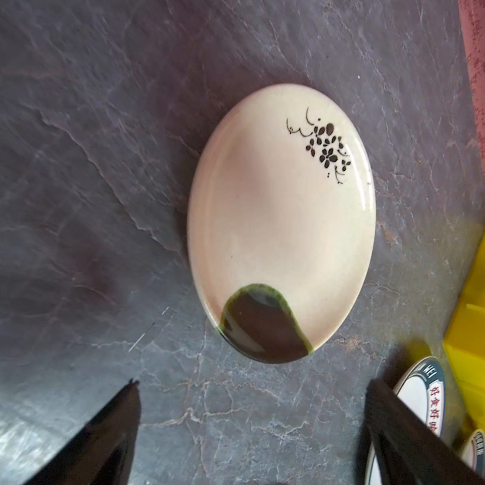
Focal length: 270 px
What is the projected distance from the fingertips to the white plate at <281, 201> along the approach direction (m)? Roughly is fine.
~0.10 meters.
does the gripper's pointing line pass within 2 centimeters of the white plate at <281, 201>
No.
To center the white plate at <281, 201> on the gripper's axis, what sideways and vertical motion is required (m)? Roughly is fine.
Right by 0.02 meters and up by 0.03 meters.
